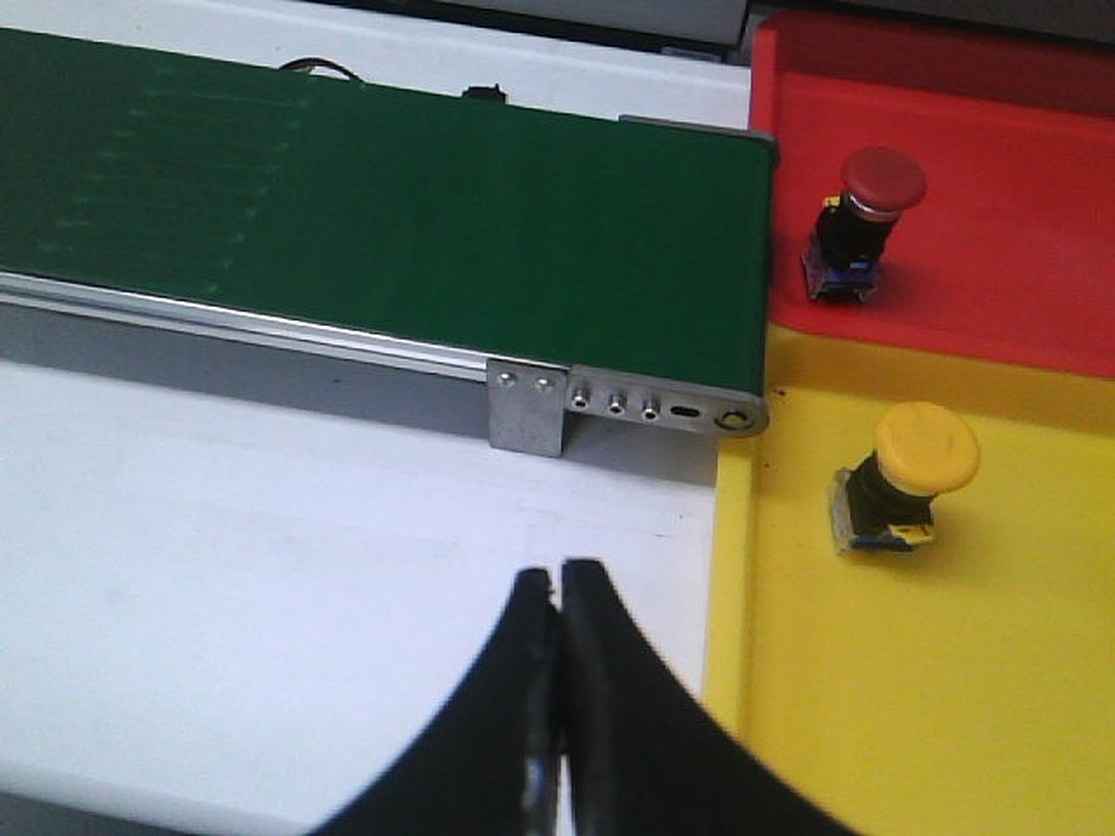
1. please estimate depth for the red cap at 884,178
About 39.2 centimetres
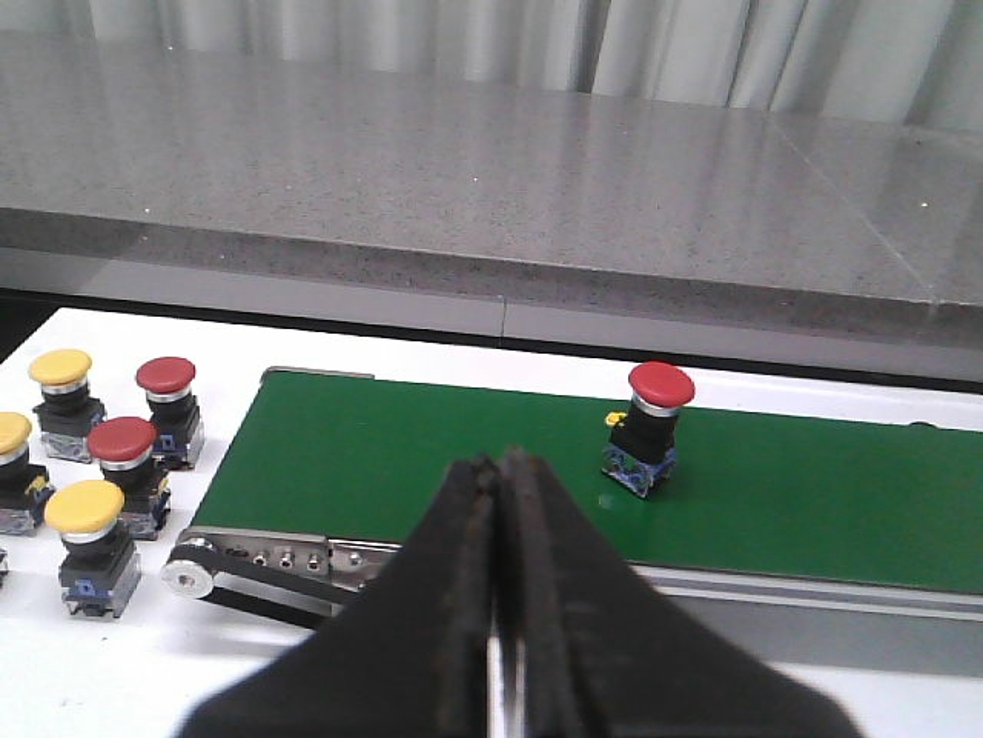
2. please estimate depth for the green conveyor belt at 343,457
About 46.4 centimetres
